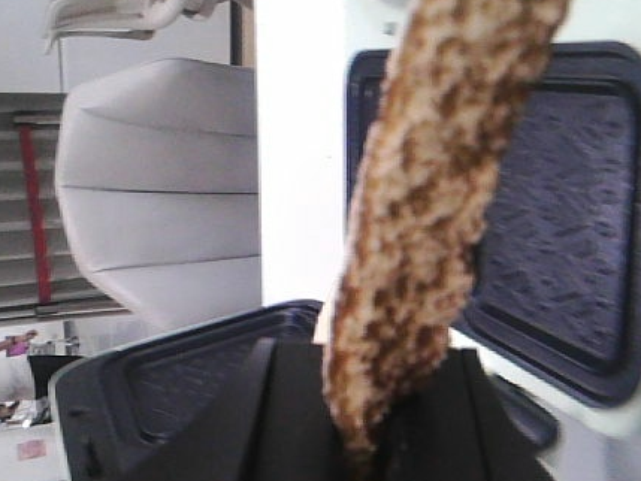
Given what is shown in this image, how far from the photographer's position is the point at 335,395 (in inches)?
3.80

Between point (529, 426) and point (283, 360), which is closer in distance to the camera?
point (283, 360)

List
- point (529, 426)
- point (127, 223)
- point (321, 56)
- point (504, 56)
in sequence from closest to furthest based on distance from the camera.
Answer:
1. point (504, 56)
2. point (529, 426)
3. point (321, 56)
4. point (127, 223)

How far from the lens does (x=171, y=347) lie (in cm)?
42.3

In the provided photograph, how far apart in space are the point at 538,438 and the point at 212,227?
3.792 feet

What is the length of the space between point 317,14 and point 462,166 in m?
0.596

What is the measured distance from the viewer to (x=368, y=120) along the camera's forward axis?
1.466 feet

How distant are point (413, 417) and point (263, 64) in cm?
72.8

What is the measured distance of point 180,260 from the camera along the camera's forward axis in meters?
1.386

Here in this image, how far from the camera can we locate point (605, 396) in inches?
10.88

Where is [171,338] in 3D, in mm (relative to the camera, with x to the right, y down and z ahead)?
(-86, 56, 430)

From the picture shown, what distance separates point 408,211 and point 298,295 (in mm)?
660

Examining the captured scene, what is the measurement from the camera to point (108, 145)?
1.321 meters

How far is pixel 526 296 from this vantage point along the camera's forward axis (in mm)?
319

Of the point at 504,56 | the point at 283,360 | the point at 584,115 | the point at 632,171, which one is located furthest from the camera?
the point at 584,115

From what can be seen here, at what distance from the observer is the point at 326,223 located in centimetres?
66.4

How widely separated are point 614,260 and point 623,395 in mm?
50

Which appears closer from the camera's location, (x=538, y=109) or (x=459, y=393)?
(x=459, y=393)

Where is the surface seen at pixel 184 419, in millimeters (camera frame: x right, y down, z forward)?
(-66, 88, 368)

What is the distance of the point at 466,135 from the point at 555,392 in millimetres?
246

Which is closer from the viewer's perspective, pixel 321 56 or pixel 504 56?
pixel 504 56

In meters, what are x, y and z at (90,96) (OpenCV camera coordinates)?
(-0.392, -0.247, 1.285)

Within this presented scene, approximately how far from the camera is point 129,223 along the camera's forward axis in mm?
1370
